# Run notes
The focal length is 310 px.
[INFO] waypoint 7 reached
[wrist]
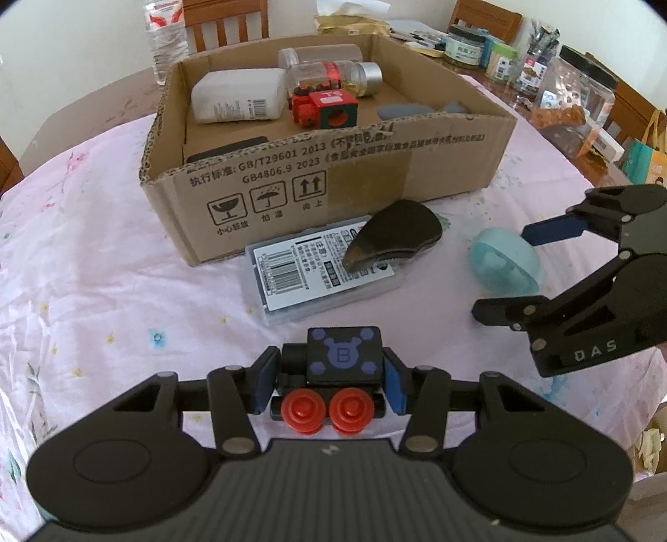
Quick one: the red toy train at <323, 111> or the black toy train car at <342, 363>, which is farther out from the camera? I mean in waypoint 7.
The red toy train.
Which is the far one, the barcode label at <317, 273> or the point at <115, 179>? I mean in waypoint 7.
The point at <115, 179>.
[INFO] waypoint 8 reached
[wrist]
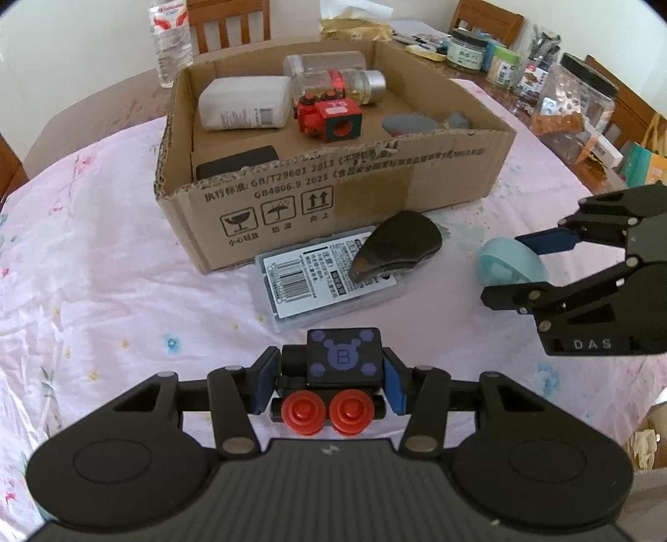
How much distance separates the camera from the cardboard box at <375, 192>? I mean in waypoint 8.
19.4 centimeters.
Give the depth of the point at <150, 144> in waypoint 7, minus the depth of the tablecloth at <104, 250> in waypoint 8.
-6.4 centimeters.
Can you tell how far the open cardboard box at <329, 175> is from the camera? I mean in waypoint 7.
16.9 centimeters.
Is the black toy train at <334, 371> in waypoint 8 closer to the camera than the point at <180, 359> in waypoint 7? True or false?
True.
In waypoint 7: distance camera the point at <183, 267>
19.1 centimeters.
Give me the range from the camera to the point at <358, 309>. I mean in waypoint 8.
19.4 centimeters.
